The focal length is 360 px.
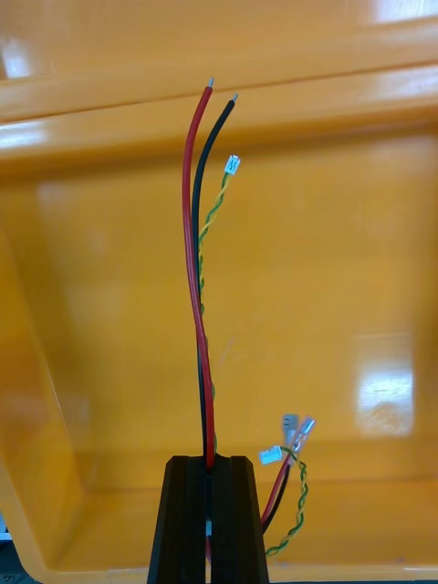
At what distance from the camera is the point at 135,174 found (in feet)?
0.724

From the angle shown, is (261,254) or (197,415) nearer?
(261,254)

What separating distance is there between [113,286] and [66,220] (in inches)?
2.07

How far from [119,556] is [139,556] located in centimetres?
1.4

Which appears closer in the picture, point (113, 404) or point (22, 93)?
point (22, 93)

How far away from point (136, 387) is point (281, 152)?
19.5cm

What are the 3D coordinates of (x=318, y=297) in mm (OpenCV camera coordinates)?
(72, 4, 244)

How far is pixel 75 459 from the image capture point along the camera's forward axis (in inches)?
11.91

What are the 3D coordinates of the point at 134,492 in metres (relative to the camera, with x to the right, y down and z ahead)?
(-0.066, 0.173, 0.308)

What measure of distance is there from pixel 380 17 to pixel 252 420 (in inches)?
10.57

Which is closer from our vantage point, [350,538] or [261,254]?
[261,254]

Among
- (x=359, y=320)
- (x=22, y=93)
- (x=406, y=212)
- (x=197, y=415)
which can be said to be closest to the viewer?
(x=22, y=93)

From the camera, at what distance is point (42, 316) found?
258 millimetres

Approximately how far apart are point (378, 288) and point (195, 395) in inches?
5.98

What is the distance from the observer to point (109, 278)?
0.246 meters

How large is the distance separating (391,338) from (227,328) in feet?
0.380

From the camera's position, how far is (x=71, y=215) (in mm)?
232

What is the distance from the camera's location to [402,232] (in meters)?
0.226

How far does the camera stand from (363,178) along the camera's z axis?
0.216 metres

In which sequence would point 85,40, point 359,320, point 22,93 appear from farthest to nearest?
1. point 359,320
2. point 85,40
3. point 22,93

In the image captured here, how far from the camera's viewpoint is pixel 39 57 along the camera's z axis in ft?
0.660

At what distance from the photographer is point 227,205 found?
0.740ft

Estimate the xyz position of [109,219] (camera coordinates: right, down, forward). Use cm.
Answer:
(-6.5, -4.7, 23.2)
